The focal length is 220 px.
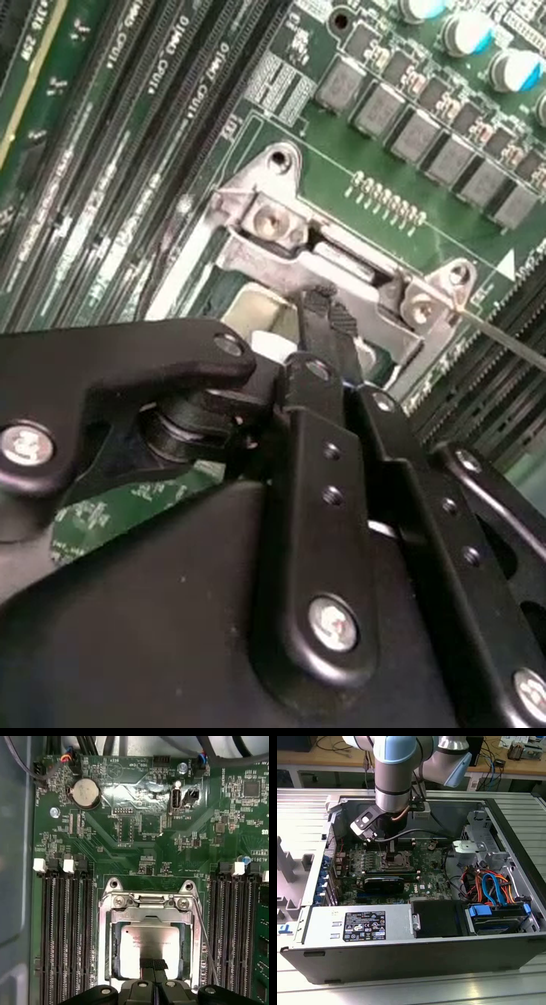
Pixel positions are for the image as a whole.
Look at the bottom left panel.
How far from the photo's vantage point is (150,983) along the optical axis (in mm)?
104

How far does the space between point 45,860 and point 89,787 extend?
0.207 feet

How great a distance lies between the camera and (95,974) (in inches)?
6.51

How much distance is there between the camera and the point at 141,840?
0.545ft

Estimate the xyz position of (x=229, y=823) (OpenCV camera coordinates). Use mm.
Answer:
(71, -35, 165)

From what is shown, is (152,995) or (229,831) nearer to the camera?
(152,995)

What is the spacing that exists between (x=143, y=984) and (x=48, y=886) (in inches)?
3.88

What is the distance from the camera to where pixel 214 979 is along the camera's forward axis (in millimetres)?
163

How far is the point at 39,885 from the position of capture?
0.166m

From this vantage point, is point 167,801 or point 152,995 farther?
point 167,801

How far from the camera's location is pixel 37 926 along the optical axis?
16.6 cm

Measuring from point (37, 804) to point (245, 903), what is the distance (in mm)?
171

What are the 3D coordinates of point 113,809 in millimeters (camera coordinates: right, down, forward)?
(-15, -46, 167)

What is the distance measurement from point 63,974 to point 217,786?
0.596 ft

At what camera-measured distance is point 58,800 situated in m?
0.168

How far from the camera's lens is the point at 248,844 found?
16.4 centimetres

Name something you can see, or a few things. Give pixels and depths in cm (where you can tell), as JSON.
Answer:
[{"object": "thin silvery cpu cover", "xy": [104, 943], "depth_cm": 16.4}, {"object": "flat square silver-grey cpu", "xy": [150, 941], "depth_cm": 15.8}, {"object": "thin wire locking lever", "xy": [204, 932]}]
